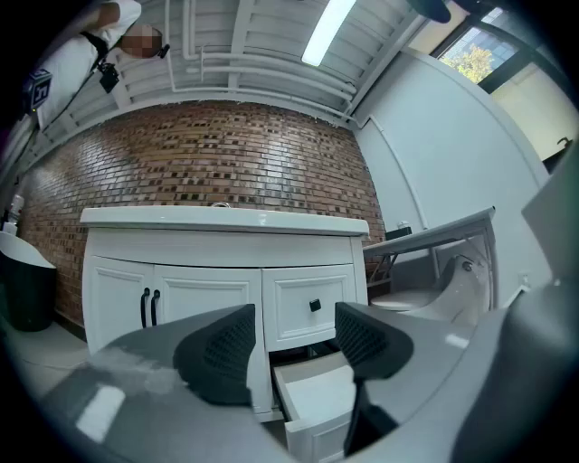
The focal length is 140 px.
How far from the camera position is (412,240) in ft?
1.430

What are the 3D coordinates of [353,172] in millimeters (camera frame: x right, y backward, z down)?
(587, -1177, -582)

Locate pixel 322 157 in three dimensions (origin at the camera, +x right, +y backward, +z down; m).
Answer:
(0.272, -1.102, -0.667)

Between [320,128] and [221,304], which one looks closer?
[221,304]

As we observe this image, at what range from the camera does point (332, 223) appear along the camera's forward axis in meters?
0.398

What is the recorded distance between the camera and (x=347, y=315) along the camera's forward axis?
7.4cm

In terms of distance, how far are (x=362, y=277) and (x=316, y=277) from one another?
0.588ft

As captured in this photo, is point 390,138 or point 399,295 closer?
point 399,295

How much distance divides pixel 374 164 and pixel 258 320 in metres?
1.558

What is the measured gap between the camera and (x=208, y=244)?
0.310 meters

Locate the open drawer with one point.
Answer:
(322, 398)

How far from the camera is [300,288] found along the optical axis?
356 millimetres

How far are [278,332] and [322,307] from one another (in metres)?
0.141

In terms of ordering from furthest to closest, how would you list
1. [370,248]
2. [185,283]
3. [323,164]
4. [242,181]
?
[323,164] > [242,181] > [370,248] > [185,283]

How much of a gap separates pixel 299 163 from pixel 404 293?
1.176 metres

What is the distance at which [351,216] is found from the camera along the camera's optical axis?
1.026 metres

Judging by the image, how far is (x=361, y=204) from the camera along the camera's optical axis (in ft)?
3.591

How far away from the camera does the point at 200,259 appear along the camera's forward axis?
0.970ft
